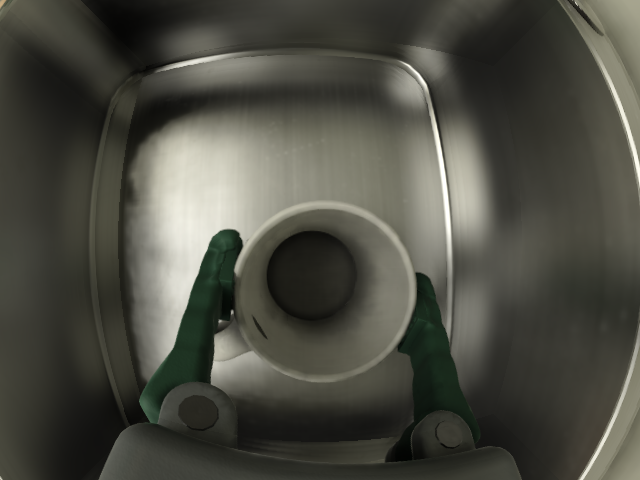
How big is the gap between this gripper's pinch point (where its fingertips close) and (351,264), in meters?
0.06

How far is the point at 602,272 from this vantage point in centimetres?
7.3

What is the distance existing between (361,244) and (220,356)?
100mm

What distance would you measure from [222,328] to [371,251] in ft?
0.33

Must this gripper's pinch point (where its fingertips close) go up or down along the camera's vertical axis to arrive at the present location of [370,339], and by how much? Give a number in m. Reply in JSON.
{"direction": "down", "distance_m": 0.031}

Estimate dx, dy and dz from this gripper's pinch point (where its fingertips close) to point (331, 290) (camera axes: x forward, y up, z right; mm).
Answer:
(57, -19, 7)

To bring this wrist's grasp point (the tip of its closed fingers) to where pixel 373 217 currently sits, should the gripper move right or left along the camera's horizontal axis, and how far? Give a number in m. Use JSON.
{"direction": "right", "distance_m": 0.020}

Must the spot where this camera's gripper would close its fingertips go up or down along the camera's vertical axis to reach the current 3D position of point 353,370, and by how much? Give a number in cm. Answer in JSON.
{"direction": "down", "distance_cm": 3.8}

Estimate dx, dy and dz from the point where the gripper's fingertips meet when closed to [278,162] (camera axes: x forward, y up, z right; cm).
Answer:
(6.9, 8.3, -3.6)

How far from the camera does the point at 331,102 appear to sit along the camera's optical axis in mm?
210

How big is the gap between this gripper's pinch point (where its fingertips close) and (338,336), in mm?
42

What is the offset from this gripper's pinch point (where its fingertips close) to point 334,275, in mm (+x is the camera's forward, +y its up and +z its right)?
(58, -8, 9)

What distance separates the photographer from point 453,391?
0.220ft

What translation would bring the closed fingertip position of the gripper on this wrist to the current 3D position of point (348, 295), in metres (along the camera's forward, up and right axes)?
(0.058, -0.023, 0.020)

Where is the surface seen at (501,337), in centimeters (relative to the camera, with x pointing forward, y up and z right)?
(14.8, -7.2, 13.5)

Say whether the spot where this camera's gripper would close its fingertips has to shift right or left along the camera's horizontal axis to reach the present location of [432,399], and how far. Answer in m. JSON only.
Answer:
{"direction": "right", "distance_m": 0.035}

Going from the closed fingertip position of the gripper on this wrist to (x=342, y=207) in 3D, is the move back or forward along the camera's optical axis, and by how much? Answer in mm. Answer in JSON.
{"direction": "back", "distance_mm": 30}

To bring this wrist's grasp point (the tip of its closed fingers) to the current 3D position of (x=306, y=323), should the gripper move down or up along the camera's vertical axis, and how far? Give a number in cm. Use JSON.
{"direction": "down", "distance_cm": 4.1}

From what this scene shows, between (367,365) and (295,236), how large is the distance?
11.2cm

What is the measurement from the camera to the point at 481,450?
0.04 m
